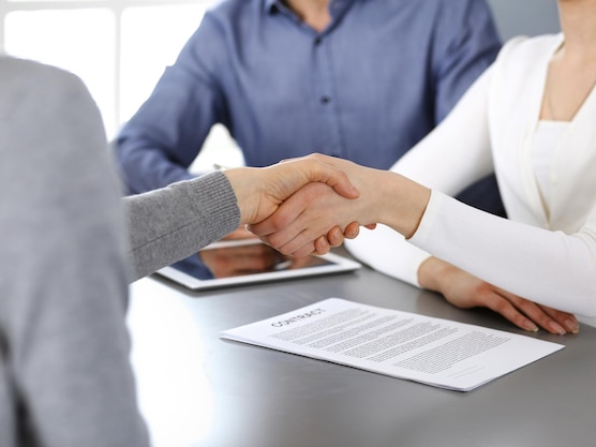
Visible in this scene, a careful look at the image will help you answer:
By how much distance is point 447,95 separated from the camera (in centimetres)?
254

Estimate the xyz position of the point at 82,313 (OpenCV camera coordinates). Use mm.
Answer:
(-163, 68, 743)

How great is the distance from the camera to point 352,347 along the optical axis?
1398 mm

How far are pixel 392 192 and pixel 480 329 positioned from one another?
26 cm

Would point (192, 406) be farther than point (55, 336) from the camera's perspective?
Yes

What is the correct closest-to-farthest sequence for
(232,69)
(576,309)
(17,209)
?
(17,209) < (576,309) < (232,69)

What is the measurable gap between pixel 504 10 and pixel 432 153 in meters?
1.33

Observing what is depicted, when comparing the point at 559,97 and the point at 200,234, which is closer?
the point at 200,234

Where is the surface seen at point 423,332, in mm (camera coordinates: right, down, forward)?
(189, 164, 1471)

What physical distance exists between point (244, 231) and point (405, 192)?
60 centimetres

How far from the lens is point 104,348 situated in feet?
2.50

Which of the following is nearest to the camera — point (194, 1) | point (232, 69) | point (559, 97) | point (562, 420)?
point (562, 420)

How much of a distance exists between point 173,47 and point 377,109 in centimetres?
178

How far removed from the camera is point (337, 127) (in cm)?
268

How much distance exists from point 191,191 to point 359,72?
59.2 inches

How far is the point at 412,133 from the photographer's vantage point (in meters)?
2.65

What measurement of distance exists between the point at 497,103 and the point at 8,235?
55.5 inches

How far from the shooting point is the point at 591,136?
5.84 ft

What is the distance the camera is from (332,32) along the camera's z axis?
8.75 feet

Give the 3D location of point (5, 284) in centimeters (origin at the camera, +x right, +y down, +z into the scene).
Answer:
(-22, 5, 73)

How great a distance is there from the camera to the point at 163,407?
1200 millimetres

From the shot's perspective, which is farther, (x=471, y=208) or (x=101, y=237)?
(x=471, y=208)

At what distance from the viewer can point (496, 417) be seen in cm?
116
